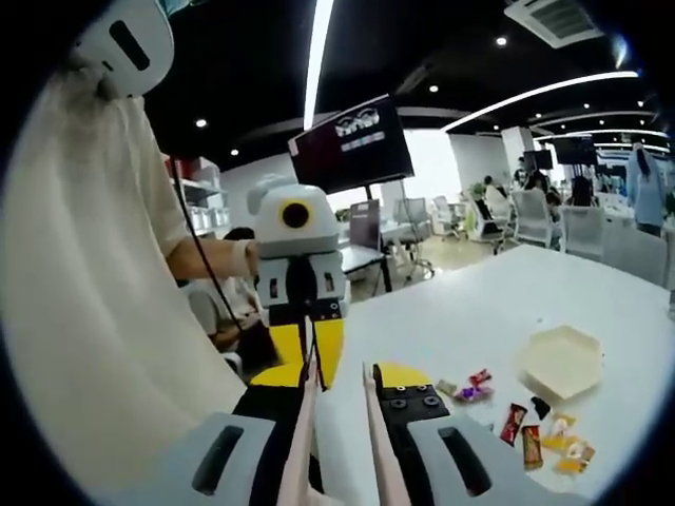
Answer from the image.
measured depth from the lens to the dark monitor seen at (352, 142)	84.1 cm
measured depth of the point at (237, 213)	445.9 cm
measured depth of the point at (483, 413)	25.4 cm
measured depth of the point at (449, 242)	407.3 cm
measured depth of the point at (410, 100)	341.8 cm
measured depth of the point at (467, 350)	42.4 cm
